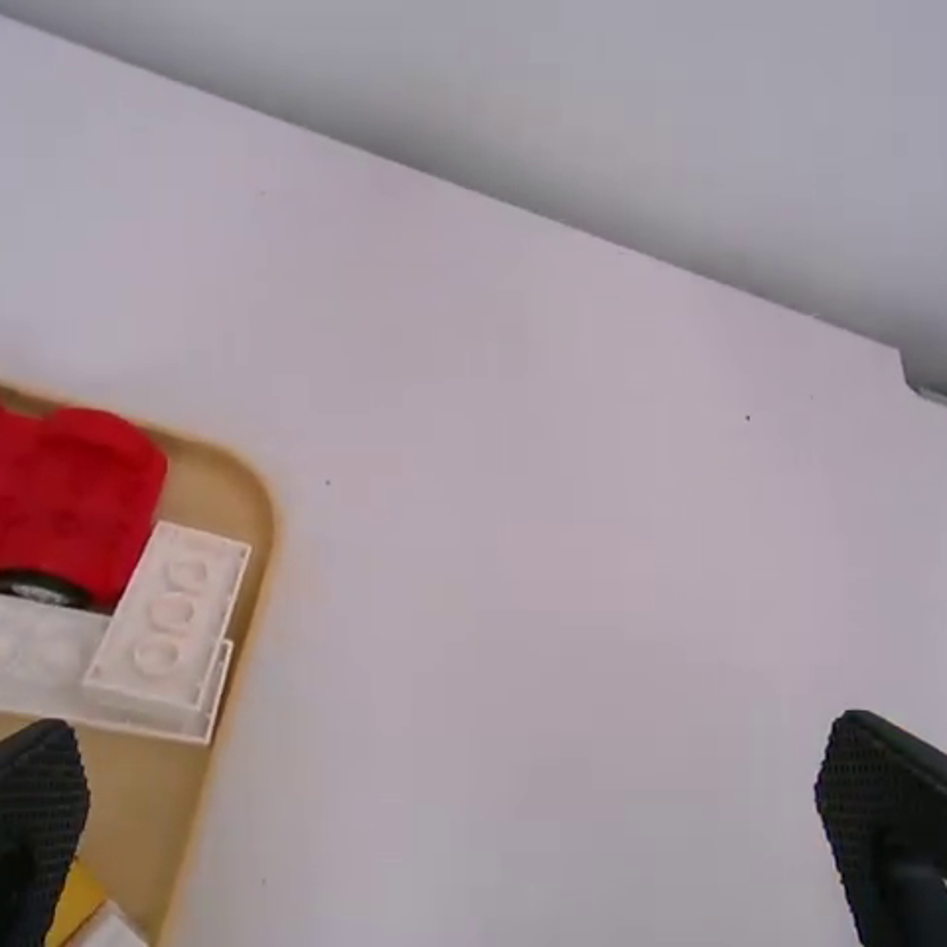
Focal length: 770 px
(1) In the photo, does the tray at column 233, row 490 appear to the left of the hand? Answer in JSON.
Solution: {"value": true}
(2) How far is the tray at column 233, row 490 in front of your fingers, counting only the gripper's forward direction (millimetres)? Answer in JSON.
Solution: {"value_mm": 175}
